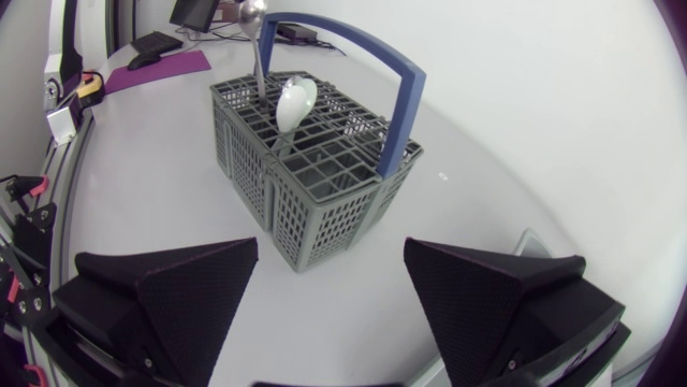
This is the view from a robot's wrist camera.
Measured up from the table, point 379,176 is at 0.122 m.
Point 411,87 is 0.196 m above the table.
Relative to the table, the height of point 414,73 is 0.205 m.
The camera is 0.240 m above the table.
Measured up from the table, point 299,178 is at 0.118 m.
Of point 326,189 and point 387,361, point 326,189 is higher.
